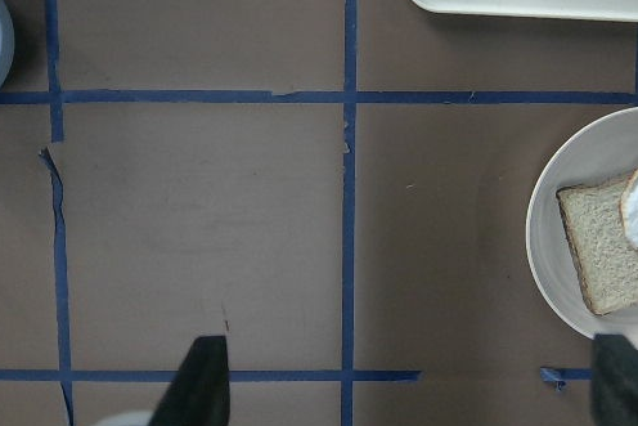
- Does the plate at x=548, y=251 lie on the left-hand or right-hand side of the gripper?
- Right.
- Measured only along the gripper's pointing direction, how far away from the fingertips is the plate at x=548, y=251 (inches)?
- About 12.9 in.
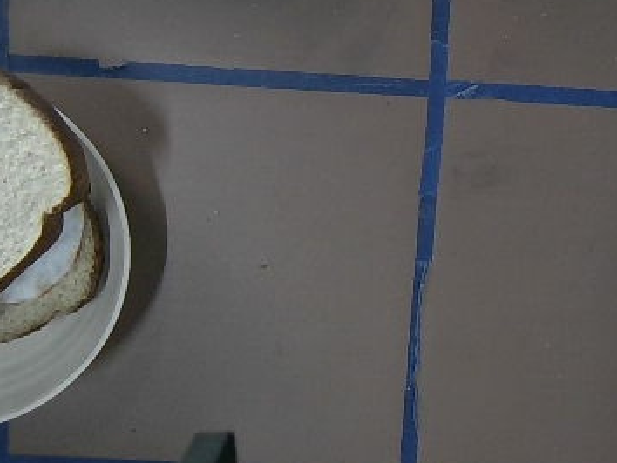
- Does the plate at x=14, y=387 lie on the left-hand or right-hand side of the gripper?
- Left.
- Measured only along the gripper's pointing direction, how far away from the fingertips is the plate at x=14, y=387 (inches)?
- About 11.5 in.
